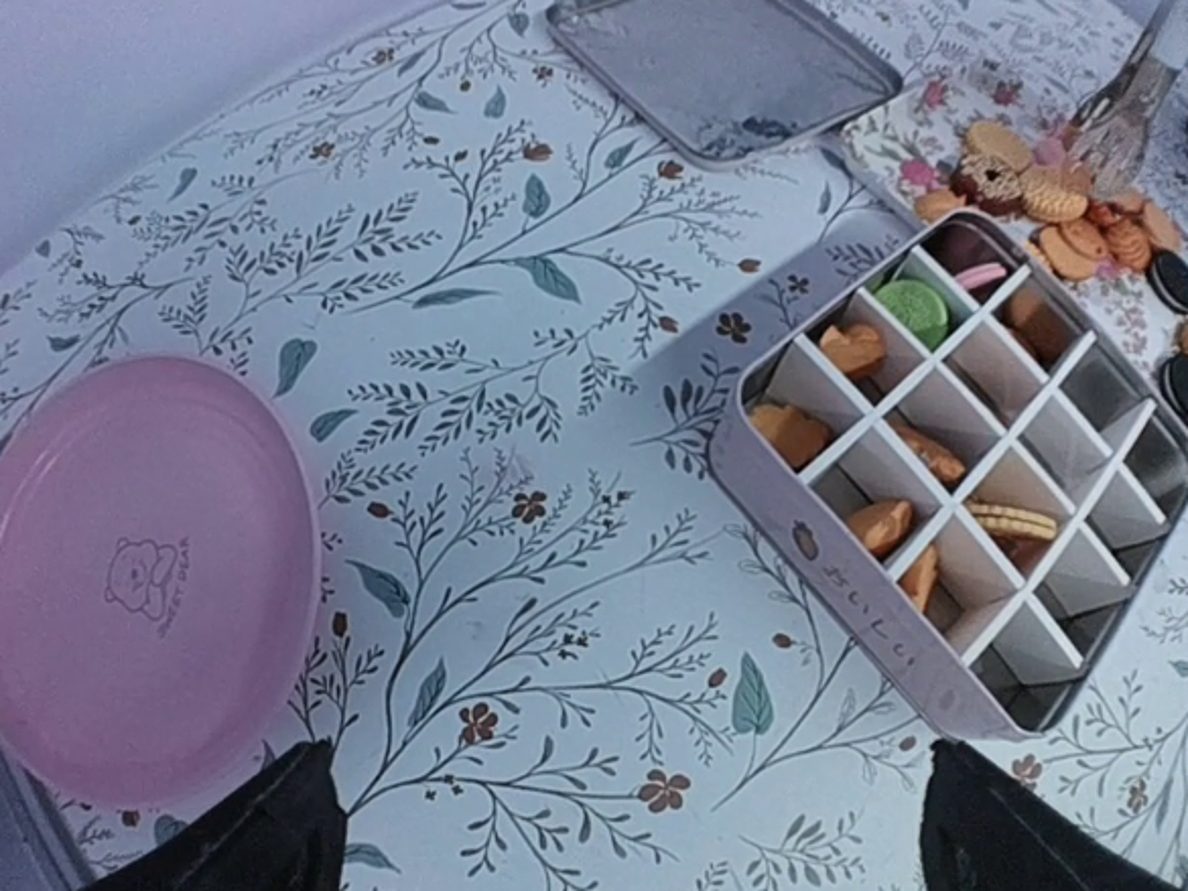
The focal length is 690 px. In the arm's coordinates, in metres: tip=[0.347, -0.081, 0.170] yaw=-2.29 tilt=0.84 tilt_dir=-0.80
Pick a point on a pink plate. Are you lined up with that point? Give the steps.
Pink plate: at (155, 536)
Going straight down, the gripper lands at: (597, 744)
Offset right in the image ≈ -0.199 m
Offset up in the image ≈ 0.072 m
Image right, in the arm's axes = (cos(yaw), sin(yaw)) = (cos(-2.29), sin(-2.29)) = (-0.659, -0.752)
Image up, in the arm's axes = (-sin(yaw), cos(yaw)) = (0.752, -0.659)
Move = offset right × image right + offset up × image up = -0.199 × (-0.659, -0.752) + 0.072 × (0.752, -0.659) = (0.185, 0.102) m
Target = tip + move = (0.347, -0.081) + (0.185, 0.102) = (0.532, 0.021) m
Distance to move = √(0.185² + 0.102²) = 0.211 m
Lined up (within 0.02 m)? 0.211 ≥ 0.02, so no
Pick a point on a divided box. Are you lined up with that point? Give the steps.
Divided box: at (1063, 435)
Going straight down, the gripper lands at: (597, 744)
Offset right in the image ≈ 0.205 m
Offset up in the image ≈ 0.117 m
Image right, in the arm's axes = (cos(yaw), sin(yaw)) = (cos(-2.29), sin(-2.29)) = (-0.659, -0.752)
Image up, in the arm's axes = (-sin(yaw), cos(yaw)) = (0.752, -0.659)
Move = offset right × image right + offset up × image up = 0.205 × (-0.659, -0.752) + 0.117 × (0.752, -0.659) = (-0.047, -0.231) m
Target = tip + move = (0.347, -0.081) + (-0.047, -0.231) = (0.300, -0.312) m
Distance to move = √((-0.047)² + (-0.231)²) = 0.236 m
Lined up (within 0.02 m)? 0.236 ≥ 0.02, so no
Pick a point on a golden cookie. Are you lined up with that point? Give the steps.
Golden cookie: at (990, 136)
Going straight down, the gripper lands at: (597, 744)
Offset right in the image ≈ 0.250 m
Offset up in the image ≈ 0.341 m
Image right, in the arm's axes = (cos(yaw), sin(yaw)) = (cos(-2.29), sin(-2.29)) = (-0.659, -0.752)
Image up, in the arm's axes = (-sin(yaw), cos(yaw)) = (0.752, -0.659)
Move = offset right × image right + offset up × image up = 0.250 × (-0.659, -0.752) + 0.341 × (0.752, -0.659) = (0.092, -0.413) m
Target = tip + move = (0.347, -0.081) + (0.092, -0.413) = (0.439, -0.494) m
Distance to move = √(0.092² + (-0.413)²) = 0.423 m
Lined up (within 0.02 m)? 0.423 ≥ 0.02, so no
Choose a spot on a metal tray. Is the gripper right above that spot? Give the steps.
Metal tray: at (728, 63)
Going straight down, the gripper lands at: (597, 744)
Offset right in the image ≈ 0.079 m
Offset up in the image ≈ 0.391 m
Image right, in the arm's axes = (cos(yaw), sin(yaw)) = (cos(-2.29), sin(-2.29)) = (-0.659, -0.752)
Image up, in the arm's axes = (-sin(yaw), cos(yaw)) = (0.752, -0.659)
Move = offset right × image right + offset up × image up = 0.079 × (-0.659, -0.752) + 0.391 × (0.752, -0.659) = (0.242, -0.317) m
Target = tip + move = (0.347, -0.081) + (0.242, -0.317) = (0.589, -0.398) m
Distance to move = √(0.242² + (-0.317)²) = 0.399 m
Lined up (within 0.02 m)? 0.399 ≥ 0.02, so no
